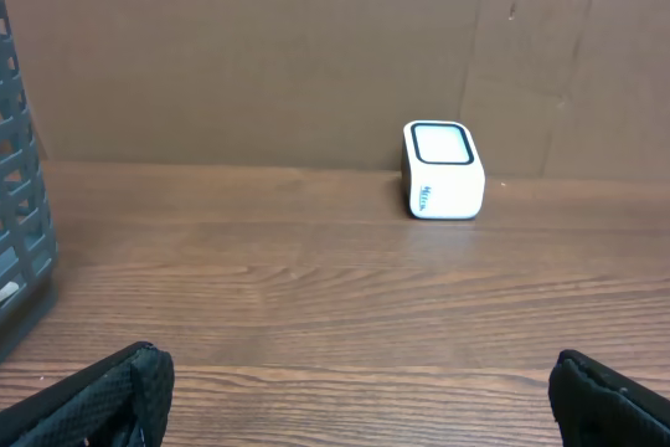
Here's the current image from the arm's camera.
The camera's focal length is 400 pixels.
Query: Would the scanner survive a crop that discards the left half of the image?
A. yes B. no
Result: A.
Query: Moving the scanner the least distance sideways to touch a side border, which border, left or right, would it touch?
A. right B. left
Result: A.
